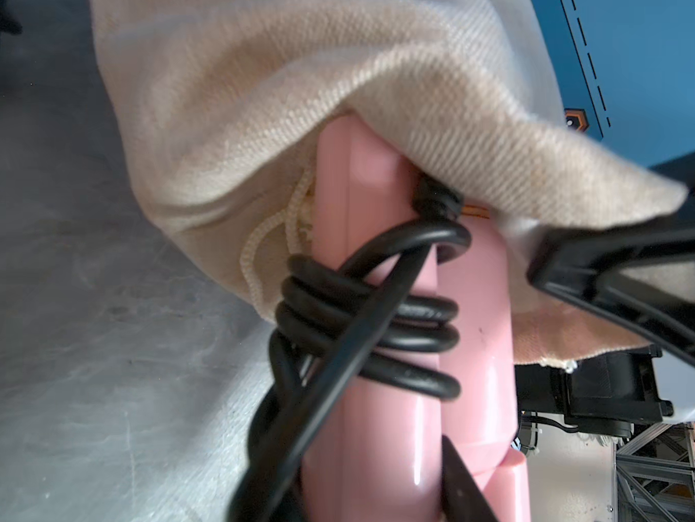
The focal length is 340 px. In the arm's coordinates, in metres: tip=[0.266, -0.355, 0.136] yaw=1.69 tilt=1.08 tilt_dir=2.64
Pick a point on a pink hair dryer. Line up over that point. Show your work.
Pink hair dryer: pixel (384, 481)
Where the gripper would land: (196, 424)
Gap right in the image ≈ -0.021 m, after correcting for the viewing angle (in raw pixels, the point is right of the landing spot)
Gap up in the image ≈ 0.001 m
Image right, in the arm's axes = (cos(yaw), sin(yaw)) = (cos(1.69), sin(1.69)) = (-0.119, 0.993)
Image up, in the arm's axes = (-sin(yaw), cos(yaw)) = (-0.993, -0.119)
Move = gap right · image right + gap up · image up = -0.021 · (-0.119, 0.993) + 0.001 · (-0.993, -0.119) = (0.002, -0.021) m
New position = tip + move = (0.266, -0.355) + (0.002, -0.021) = (0.268, -0.376) m
Length of the move = √(0.002² + (-0.021)²) = 0.021 m
Lined up before moving (within 0.02 m)? 0.021 ≥ 0.02, so no
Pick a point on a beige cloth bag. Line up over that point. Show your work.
Beige cloth bag: pixel (245, 47)
Where the gripper would land: (196, 424)
Gap right in the image ≈ -0.056 m, after correcting for the viewing angle (in raw pixels, the point is right of the landing spot)
Gap up in the image ≈ 0.079 m
Image right, in the arm's axes = (cos(yaw), sin(yaw)) = (cos(1.69), sin(1.69)) = (-0.119, 0.993)
Image up, in the arm's axes = (-sin(yaw), cos(yaw)) = (-0.993, -0.119)
Move = gap right · image right + gap up · image up = -0.056 · (-0.119, 0.993) + 0.079 · (-0.993, -0.119) = (-0.072, -0.065) m
New position = tip + move = (0.266, -0.355) + (-0.072, -0.065) = (0.194, -0.420) m
Length of the move = √((-0.072)² + (-0.065)²) = 0.097 m
Lined up before moving (within 0.02 m)? 0.097 ≥ 0.02, so no
